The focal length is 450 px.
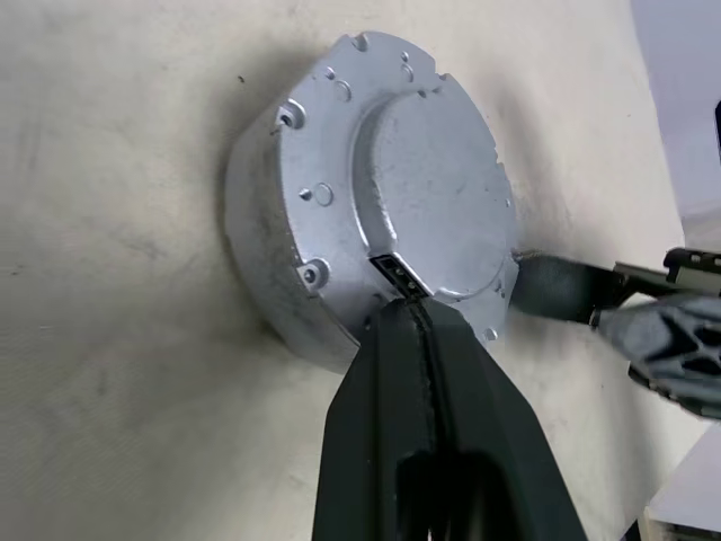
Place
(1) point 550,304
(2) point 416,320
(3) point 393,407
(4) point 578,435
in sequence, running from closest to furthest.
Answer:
(3) point 393,407 → (2) point 416,320 → (1) point 550,304 → (4) point 578,435

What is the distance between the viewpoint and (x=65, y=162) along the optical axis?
0.09m

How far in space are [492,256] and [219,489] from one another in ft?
0.32

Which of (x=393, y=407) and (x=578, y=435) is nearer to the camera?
(x=393, y=407)

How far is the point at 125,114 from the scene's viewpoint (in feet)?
0.34

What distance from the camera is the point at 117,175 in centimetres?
10.1

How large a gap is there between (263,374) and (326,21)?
122mm

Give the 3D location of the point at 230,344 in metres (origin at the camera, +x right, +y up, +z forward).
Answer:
(-0.034, -0.019, 0.115)

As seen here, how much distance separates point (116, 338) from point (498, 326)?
10.3 centimetres

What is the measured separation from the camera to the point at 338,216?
0.10 meters

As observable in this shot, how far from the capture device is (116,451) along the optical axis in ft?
0.31

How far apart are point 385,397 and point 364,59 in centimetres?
8.7

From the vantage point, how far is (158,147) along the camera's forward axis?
108 mm

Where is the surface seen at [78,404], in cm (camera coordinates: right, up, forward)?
(-5.9, -2.7, 9.1)

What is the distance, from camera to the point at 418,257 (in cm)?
10.6

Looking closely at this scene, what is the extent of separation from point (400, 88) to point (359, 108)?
0.02 metres

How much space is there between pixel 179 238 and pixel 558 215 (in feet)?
0.77

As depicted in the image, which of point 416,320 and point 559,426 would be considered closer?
point 416,320

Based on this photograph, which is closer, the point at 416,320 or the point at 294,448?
the point at 416,320

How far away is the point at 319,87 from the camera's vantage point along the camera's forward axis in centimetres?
10.1

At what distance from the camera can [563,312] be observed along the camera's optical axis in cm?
18.9

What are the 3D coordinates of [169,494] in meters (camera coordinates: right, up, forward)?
(-0.043, -0.050, 0.100)

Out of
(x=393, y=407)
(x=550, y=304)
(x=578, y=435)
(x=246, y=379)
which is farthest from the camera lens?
(x=578, y=435)
